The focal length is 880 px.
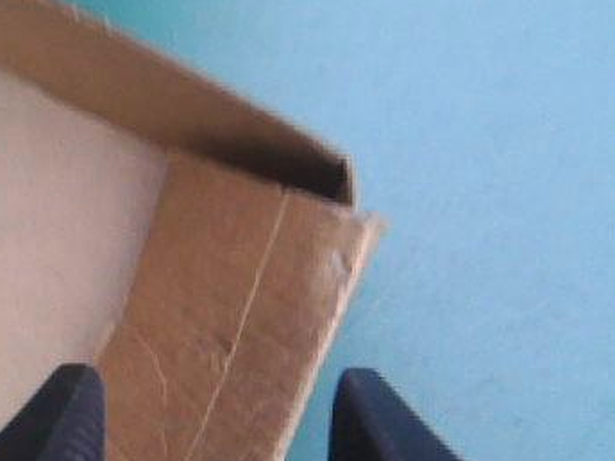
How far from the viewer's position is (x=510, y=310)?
322mm

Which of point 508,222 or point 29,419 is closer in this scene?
point 29,419

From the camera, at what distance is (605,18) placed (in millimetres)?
328

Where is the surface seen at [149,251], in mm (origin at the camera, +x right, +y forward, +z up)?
(-55, 306, -7)

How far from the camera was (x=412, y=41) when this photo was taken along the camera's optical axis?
1.061 feet

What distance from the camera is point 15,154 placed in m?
0.31

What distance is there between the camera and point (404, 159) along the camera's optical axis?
0.32 metres

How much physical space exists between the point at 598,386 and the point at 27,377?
19.8cm

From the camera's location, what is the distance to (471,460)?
12.54 inches

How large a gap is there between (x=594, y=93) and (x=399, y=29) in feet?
0.23

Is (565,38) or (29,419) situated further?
(565,38)

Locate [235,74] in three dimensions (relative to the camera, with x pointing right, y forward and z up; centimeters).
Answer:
(-2.6, 32.0, 5.7)

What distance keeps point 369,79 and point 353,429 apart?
23.1 cm

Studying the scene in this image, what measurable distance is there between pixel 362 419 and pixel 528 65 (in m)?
0.25

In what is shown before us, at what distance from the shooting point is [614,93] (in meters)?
0.33

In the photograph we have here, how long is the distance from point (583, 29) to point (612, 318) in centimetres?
10.2

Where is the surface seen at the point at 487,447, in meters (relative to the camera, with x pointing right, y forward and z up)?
(0.061, 0.319, -0.075)

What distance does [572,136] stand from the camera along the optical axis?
1.068 ft

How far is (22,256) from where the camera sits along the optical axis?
30.9 centimetres

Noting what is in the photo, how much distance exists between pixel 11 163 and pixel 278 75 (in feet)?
0.33

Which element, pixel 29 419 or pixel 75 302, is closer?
pixel 29 419
